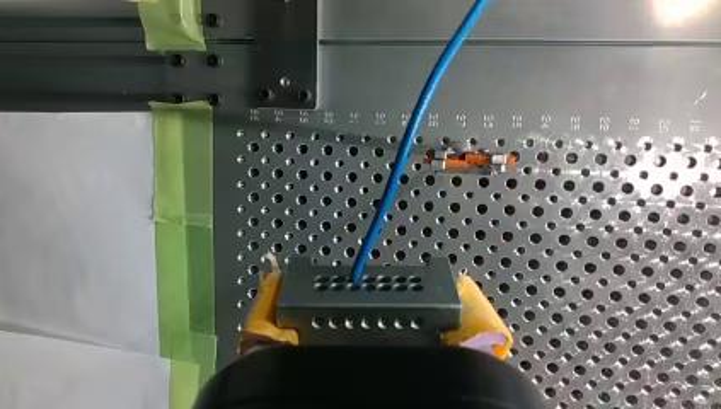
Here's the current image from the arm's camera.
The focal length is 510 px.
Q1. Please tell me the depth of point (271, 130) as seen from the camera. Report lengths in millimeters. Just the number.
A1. 404

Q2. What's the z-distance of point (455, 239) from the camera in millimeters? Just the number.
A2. 392

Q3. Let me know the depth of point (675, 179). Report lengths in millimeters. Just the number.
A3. 364

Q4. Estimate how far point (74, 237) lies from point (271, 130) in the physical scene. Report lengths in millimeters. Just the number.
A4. 201

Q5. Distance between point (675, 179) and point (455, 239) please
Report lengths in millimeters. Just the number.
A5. 159

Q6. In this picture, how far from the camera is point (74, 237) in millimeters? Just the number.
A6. 444

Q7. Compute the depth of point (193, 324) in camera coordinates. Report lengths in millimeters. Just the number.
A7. 434

